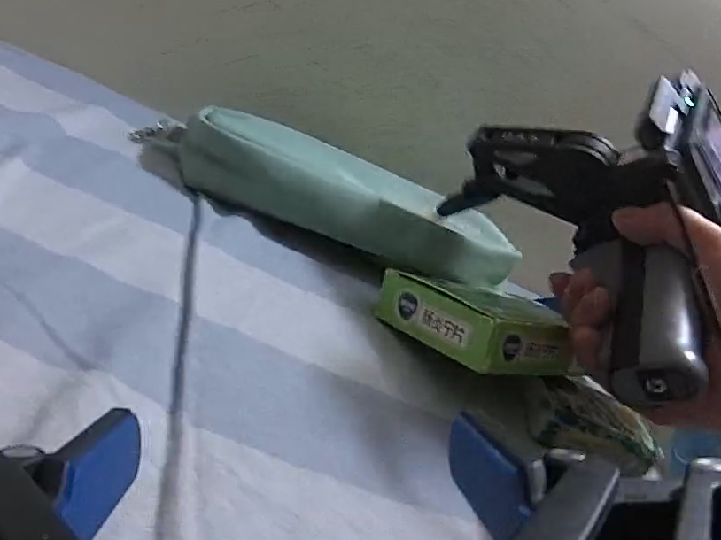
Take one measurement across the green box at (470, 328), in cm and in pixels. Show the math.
Actual span ≈ 10.2 cm
Endpoints: (373, 308), (570, 349)
Span in the image = √((570 − 373)² + (349 − 308)²) = 201 px
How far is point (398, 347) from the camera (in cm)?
31.7
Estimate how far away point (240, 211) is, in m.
0.365
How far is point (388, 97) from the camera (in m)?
0.450
